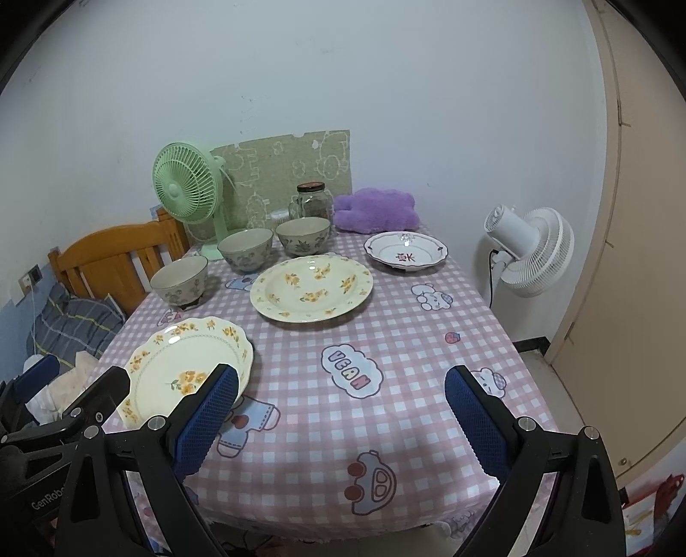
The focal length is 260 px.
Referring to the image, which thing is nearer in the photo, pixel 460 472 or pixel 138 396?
pixel 460 472

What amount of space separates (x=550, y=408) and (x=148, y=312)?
1517mm

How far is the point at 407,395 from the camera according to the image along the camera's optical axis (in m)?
0.282

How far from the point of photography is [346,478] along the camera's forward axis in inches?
8.08

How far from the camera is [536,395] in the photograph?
24.6 centimetres

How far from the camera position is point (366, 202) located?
0.659 m

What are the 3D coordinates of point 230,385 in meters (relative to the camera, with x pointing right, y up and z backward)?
(-0.047, -0.039, -0.100)

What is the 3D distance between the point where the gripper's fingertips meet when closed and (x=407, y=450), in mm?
166

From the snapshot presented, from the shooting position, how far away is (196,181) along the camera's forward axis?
46.7 cm

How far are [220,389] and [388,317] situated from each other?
33.1cm

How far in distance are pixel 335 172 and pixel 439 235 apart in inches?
14.93

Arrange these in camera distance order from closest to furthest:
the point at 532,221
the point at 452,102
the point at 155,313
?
the point at 155,313
the point at 452,102
the point at 532,221

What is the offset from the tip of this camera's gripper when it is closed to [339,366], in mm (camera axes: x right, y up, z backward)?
(-3, -56, -197)

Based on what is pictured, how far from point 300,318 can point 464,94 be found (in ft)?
2.491

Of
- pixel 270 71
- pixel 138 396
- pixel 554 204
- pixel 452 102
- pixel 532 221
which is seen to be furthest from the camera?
pixel 554 204

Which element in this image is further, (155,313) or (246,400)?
(155,313)

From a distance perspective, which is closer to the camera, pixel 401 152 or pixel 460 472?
pixel 460 472

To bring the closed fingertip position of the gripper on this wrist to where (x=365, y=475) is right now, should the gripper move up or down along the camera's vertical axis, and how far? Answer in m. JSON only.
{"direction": "down", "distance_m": 0.136}

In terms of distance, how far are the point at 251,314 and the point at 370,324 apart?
0.199m

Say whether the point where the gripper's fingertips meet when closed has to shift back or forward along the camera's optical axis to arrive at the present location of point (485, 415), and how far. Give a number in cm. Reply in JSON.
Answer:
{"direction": "back", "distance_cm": 5.6}

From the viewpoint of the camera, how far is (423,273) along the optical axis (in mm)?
501

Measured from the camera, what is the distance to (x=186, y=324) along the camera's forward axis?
1.183 feet

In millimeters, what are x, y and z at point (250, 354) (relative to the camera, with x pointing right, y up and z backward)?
(-110, -75, -303)

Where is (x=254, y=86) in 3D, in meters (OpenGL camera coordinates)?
(-0.237, 0.567, -0.527)

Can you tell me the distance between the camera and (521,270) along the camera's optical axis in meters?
0.614

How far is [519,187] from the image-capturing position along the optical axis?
69.1 cm

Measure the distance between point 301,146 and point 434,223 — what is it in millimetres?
461
